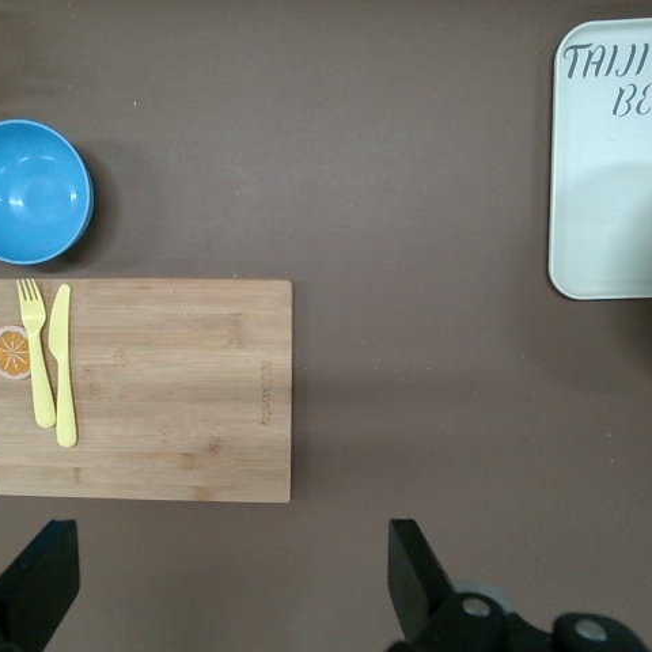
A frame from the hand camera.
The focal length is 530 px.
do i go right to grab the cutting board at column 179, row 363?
no

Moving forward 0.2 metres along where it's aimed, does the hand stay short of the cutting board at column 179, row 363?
yes

